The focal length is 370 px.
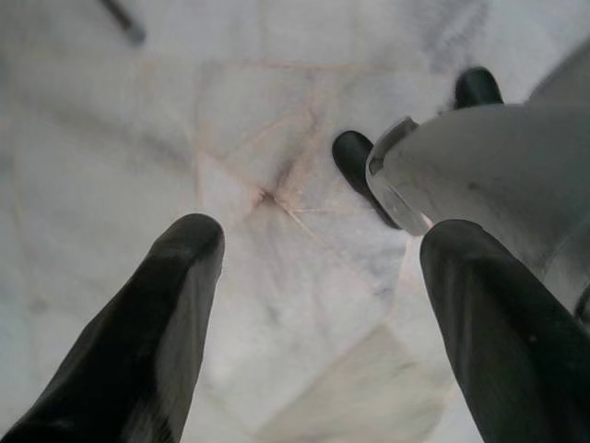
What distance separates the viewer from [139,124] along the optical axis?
23.25 inches

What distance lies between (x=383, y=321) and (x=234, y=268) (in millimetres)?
279

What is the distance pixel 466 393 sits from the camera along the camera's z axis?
80 millimetres

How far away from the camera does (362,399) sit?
0.69 m

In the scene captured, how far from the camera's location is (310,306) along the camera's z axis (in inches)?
25.80

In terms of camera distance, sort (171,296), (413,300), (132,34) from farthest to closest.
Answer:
(413,300) → (132,34) → (171,296)

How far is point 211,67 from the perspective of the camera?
0.57 metres

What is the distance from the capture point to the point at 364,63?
1.898 ft

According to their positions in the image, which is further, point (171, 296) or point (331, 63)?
point (331, 63)

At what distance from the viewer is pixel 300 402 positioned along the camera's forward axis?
2.261ft

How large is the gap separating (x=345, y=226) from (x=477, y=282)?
21.86 inches

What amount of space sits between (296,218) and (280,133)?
140mm

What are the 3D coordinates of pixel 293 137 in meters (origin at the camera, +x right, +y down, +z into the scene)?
(-0.007, -0.137, 0.597)

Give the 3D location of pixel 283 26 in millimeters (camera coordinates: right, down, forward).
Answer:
(-22, -302, 566)

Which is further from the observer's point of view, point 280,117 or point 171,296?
point 280,117

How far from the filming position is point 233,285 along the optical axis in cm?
64.6

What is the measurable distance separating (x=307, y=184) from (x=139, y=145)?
0.28 meters

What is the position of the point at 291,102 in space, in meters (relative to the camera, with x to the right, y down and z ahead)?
(-0.010, -0.191, 0.587)

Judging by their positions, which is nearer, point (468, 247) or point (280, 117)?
point (468, 247)

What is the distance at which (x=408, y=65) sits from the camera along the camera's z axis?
1.906 ft

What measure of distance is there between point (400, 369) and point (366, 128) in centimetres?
43.4

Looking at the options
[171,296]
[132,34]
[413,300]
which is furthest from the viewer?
[413,300]

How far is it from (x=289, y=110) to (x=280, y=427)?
57.4 centimetres
